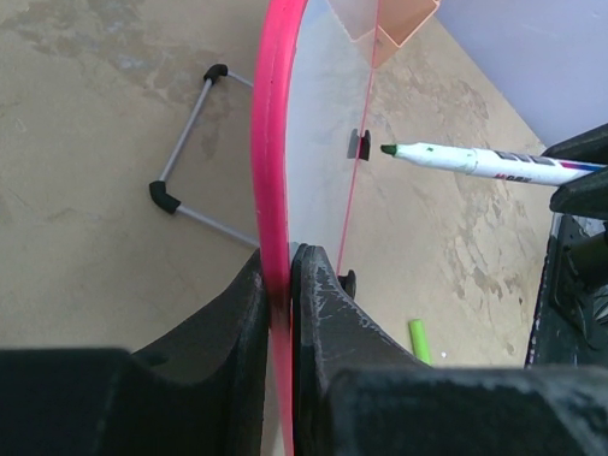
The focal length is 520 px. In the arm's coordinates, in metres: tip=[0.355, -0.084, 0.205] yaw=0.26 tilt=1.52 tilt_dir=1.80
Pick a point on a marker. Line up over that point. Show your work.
Marker: pixel (523, 167)
Spot straight below the gripper: (94, 406)
Error right in the picture ≈ 0.074 m
Error up in the picture ≈ 0.045 m
Picture right, in the arm's axes = (cos(yaw), sin(yaw)) = (cos(0.26), sin(0.26)) = (0.966, 0.257)
Picture up, in the arm's axes = (-sin(yaw), cos(yaw)) = (-0.257, 0.966)
Move = error right × picture right + error up × picture up = 0.074 × (0.966, 0.257) + 0.045 × (-0.257, 0.966) = (0.060, 0.062) m
Target = tip + move = (0.355, -0.084) + (0.060, 0.062) = (0.415, -0.022) m
Length of the move = √(0.060² + 0.062²) = 0.086 m
Lined up to begin with (within 0.02 m)? 0.086 ≥ 0.02, so no
